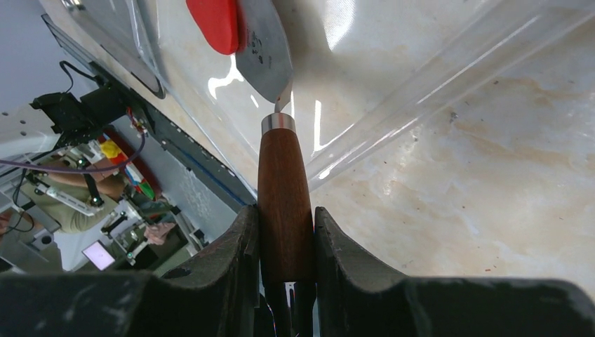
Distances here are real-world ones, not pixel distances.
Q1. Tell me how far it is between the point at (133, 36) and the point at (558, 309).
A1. 0.449 m

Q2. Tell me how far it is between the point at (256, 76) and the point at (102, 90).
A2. 0.467 m

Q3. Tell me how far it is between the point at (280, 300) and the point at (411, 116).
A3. 0.118 m

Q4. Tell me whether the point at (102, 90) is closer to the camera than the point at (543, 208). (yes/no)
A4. no

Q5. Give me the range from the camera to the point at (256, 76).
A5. 0.225 m

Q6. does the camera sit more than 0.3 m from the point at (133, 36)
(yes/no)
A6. yes

